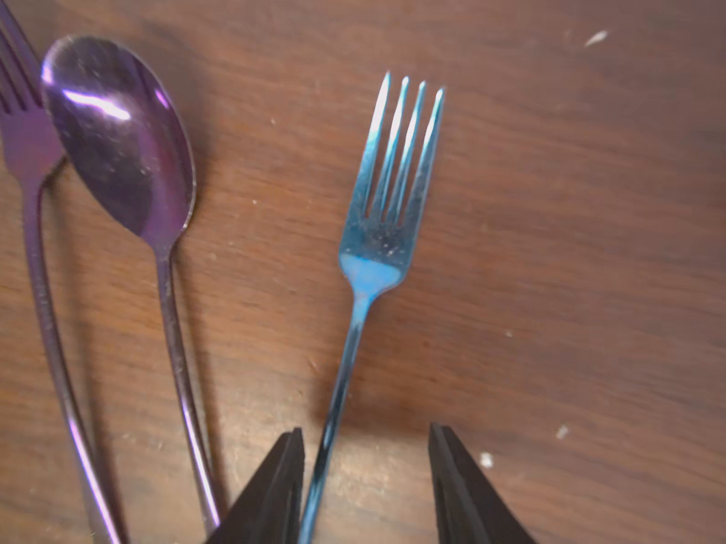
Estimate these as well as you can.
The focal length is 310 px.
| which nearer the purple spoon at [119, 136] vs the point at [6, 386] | the purple spoon at [119, 136] |
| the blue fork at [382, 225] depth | 101 mm |
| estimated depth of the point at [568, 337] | 105 mm |
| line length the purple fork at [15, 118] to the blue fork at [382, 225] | 130 mm |
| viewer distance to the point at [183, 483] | 112 mm |
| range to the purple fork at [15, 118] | 98 mm |
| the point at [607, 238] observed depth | 103 mm |
